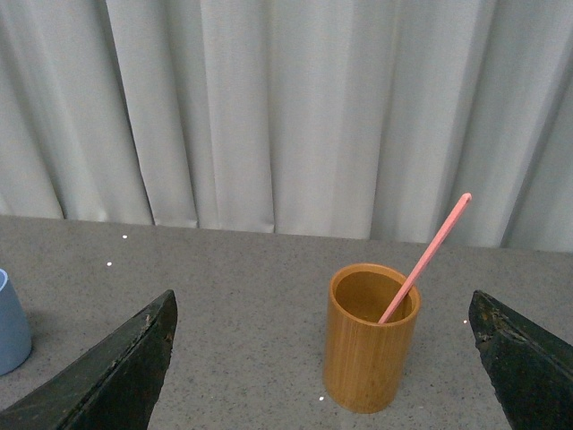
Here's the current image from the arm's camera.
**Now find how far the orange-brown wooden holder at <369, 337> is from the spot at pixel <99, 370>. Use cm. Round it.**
27

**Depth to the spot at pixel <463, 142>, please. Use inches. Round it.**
23

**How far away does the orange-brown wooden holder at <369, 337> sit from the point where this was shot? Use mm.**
302

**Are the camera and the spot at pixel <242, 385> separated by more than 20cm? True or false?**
true

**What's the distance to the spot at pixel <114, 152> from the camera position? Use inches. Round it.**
23

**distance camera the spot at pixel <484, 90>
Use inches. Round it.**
21

